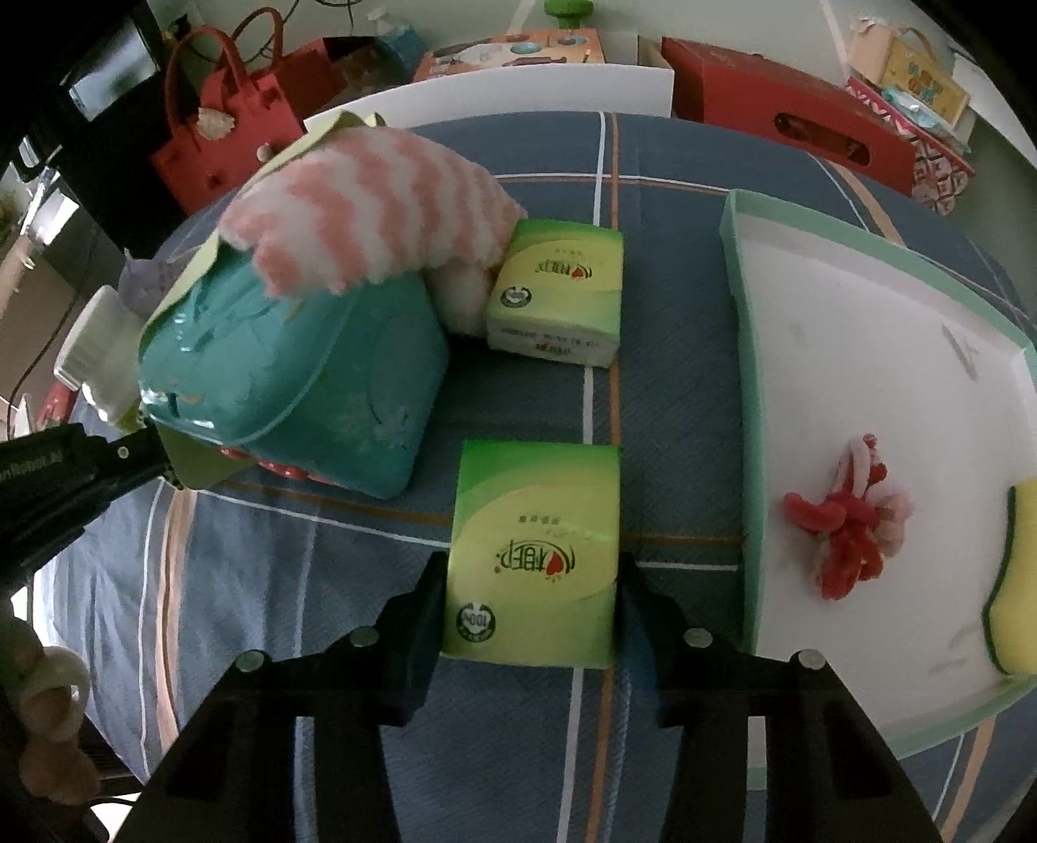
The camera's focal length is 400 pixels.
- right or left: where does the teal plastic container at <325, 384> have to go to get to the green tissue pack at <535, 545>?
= right
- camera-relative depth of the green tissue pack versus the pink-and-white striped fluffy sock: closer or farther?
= farther
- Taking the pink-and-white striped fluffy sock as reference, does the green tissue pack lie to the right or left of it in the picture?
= right
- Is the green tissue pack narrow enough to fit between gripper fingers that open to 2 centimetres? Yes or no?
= no
